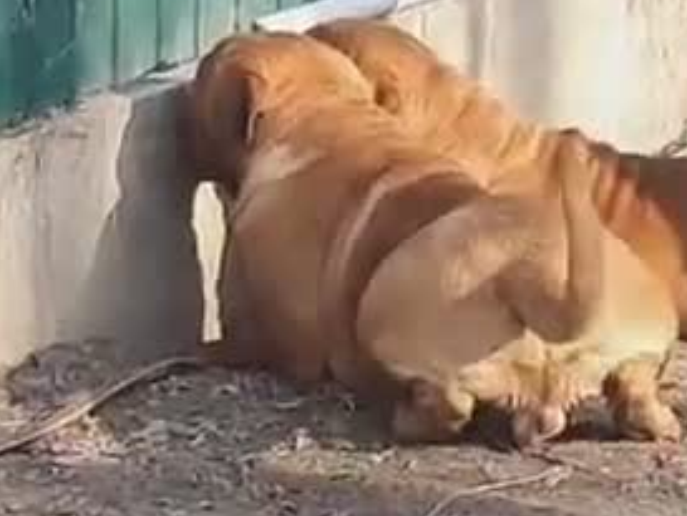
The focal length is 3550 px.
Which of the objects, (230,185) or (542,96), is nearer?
(230,185)

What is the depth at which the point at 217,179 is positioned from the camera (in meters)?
7.10

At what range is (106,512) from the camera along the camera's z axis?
6145 mm

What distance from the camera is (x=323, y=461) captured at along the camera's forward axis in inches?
253

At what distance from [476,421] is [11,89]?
3.66 feet

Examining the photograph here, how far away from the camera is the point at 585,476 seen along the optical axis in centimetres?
639

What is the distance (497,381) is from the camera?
646cm

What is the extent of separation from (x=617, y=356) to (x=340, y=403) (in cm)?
57

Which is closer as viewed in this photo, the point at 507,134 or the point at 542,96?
the point at 507,134

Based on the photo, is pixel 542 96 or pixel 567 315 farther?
pixel 542 96

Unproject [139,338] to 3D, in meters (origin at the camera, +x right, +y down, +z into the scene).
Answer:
(-0.41, 0.16, 7.15)

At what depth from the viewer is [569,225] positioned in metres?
6.32

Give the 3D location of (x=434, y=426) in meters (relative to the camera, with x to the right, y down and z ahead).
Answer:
(0.17, 0.31, 6.50)

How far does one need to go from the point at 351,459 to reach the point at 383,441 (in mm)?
125

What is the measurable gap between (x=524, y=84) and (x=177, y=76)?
61.6 inches

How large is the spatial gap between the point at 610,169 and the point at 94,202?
107 cm

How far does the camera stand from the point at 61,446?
21.3 ft

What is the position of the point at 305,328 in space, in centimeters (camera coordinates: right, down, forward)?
(-7, 13, 682)

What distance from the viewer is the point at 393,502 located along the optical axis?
621cm

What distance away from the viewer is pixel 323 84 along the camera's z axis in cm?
705

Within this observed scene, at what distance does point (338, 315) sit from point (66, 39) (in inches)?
31.5
